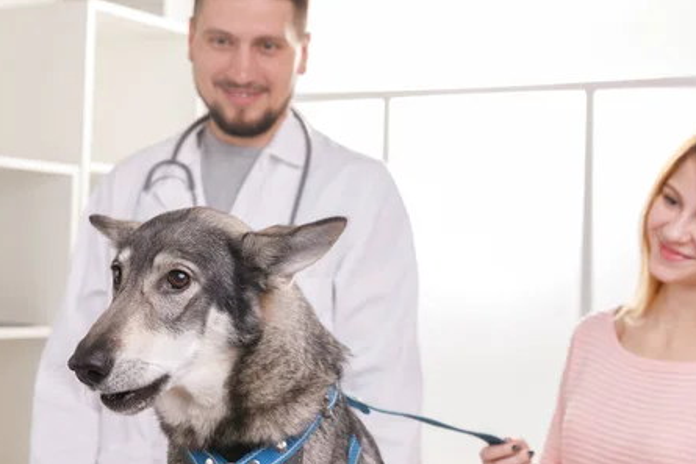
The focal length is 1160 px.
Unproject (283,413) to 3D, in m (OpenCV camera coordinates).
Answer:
(-0.09, 0.25, 1.60)

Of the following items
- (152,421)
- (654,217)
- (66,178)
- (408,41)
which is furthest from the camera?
(408,41)

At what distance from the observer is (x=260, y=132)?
1976 millimetres

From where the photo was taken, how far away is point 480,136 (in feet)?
17.2

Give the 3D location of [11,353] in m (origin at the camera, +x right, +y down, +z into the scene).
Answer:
(-1.28, 0.46, 4.44)

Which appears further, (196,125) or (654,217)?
(654,217)

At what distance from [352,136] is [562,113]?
1.06 meters

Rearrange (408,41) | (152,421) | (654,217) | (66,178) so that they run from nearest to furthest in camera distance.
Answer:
(152,421) → (654,217) → (66,178) → (408,41)

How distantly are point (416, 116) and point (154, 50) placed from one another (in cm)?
125

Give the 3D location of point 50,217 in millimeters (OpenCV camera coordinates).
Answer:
(-1109, -52, 4359)

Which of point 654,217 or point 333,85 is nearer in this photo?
point 654,217

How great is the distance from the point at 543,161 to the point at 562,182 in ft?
0.41

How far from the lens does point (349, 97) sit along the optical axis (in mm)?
5543

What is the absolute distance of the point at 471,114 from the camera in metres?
5.25

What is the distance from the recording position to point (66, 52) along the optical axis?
14.5 feet

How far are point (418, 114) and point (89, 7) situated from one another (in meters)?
1.66

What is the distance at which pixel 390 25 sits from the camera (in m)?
5.47

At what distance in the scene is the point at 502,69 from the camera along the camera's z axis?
17.2ft

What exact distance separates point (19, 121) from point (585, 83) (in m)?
2.35

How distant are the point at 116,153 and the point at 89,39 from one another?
70 cm

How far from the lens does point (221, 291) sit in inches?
61.4

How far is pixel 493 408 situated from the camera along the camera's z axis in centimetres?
520

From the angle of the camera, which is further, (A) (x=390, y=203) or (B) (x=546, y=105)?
(B) (x=546, y=105)
